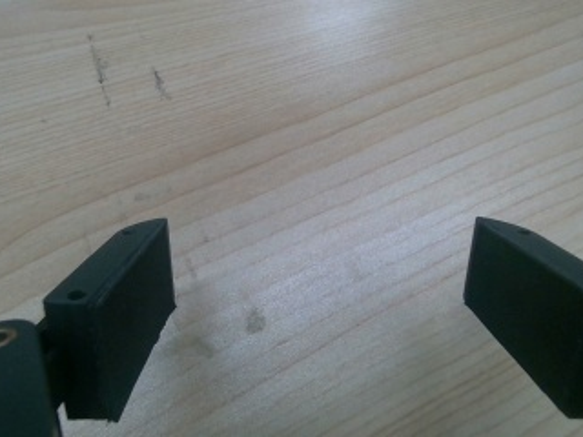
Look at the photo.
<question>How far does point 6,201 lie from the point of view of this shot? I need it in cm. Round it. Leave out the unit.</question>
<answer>13</answer>
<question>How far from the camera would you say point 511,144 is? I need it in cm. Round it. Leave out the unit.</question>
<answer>15</answer>
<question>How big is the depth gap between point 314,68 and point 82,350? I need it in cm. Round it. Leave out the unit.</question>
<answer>10</answer>
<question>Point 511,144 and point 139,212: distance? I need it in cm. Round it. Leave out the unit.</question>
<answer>14</answer>
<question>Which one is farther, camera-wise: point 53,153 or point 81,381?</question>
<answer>point 53,153</answer>
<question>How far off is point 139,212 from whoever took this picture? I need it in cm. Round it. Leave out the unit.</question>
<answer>13</answer>
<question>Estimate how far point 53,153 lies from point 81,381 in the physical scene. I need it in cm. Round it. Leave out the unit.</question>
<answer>10</answer>
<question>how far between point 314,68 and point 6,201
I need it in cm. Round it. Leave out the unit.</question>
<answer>12</answer>
